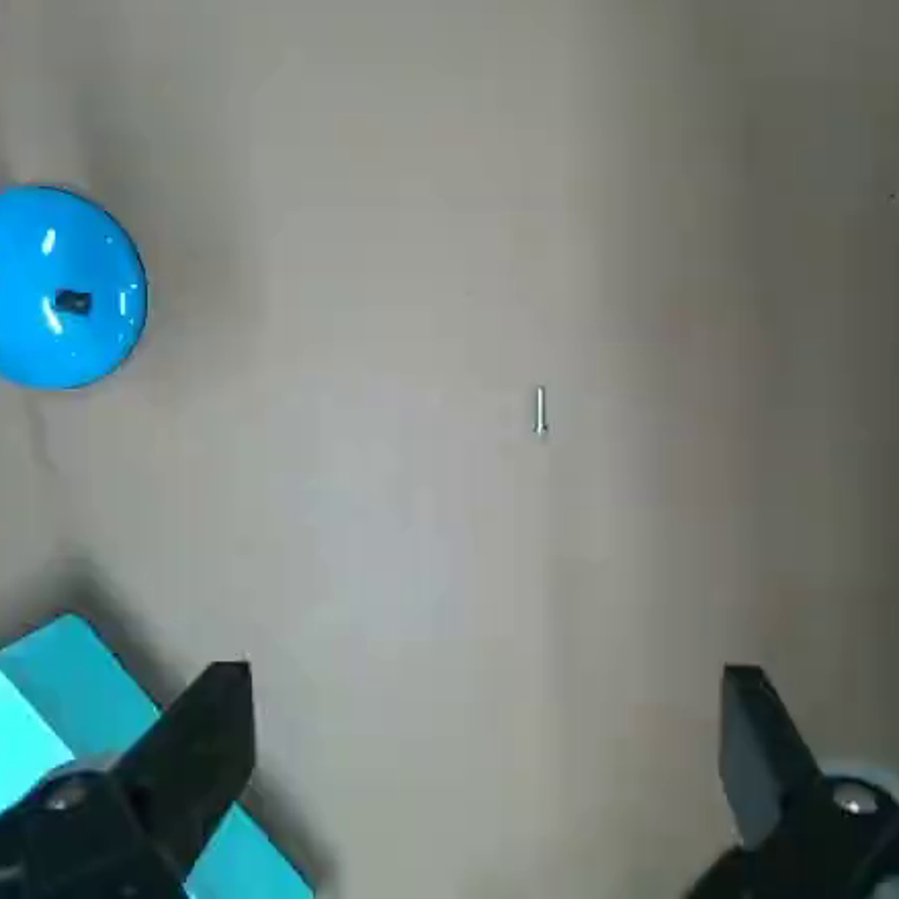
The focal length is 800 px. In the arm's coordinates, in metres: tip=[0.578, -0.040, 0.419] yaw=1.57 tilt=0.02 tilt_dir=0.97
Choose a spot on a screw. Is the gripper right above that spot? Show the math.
Screw: at (541, 412)
Where the gripper would land: (524, 409)
Error right in the image ~ 0.012 m
Error up in the image ~ -0.003 m
Image right, in the arm's axes = (cos(yaw), sin(yaw)) = (cos(1.57), sin(1.57)) = (0.001, 1.000)
Image up, in the arm's axes = (-sin(yaw), cos(yaw)) = (-1.000, 0.001)
Move = error right * image right + error up * image up = 0.012 * (0.001, 1.000) + (-0.003) * (-1.000, 0.001) = (0.003, 0.012) m
New position = tip + move = (0.578, -0.040) + (0.003, 0.012) = (0.581, -0.028) m
Distance to move = sqrt(0.003**2 + 0.012**2) = 0.012 m
Lined up (within 0.02 m)? 0.012 < 0.02, so yes
